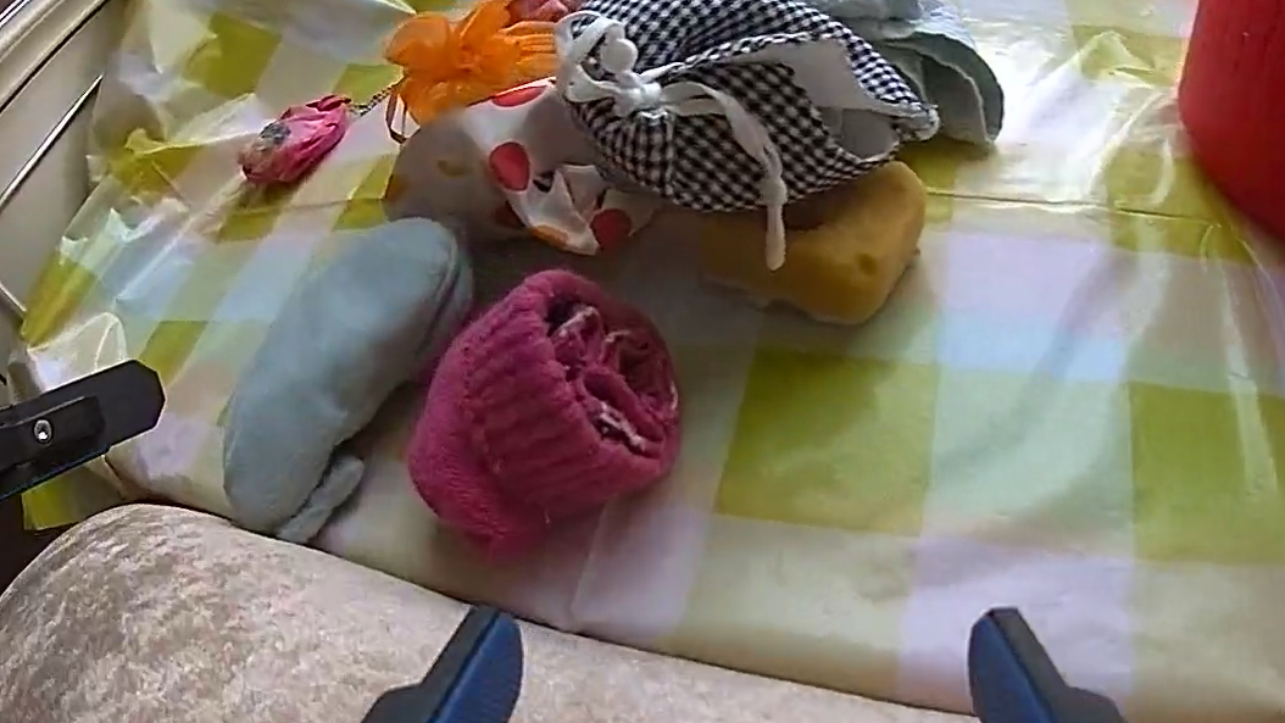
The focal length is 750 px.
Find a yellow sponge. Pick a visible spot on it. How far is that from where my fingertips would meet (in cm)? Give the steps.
Where the fingertips would meet: at (752, 629), depth ≈ 12.9 cm
Yellow sponge: at (854, 237), depth ≈ 20.6 cm
Ahead = object depth - fingertip depth = 20.6 - 12.9 = 7.7 cm
Right of the fingertips ≈ 2.9 cm
Down from the fingertips ≈ -8.9 cm
Straight-line distance = sqrt(ahead^2 + right^2 + down^2) = sqrt(7.7^2 + 2.9^2 + (-8.9)^2) = 12.1 cm
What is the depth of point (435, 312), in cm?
22.5
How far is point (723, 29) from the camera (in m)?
0.186
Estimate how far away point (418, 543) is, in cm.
21.1
